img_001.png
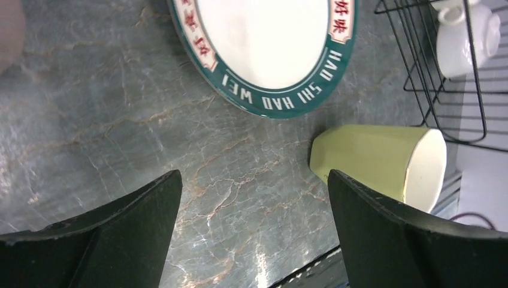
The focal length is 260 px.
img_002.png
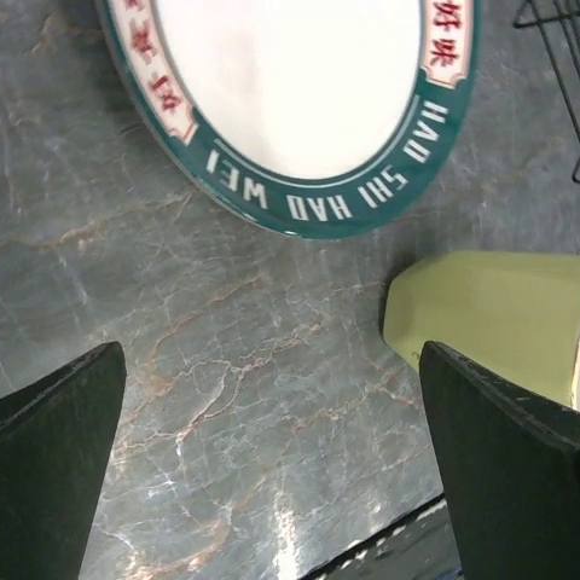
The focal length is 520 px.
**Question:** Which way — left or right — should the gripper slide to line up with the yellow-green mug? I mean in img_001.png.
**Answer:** Right

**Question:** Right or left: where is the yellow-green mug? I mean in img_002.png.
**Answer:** Right

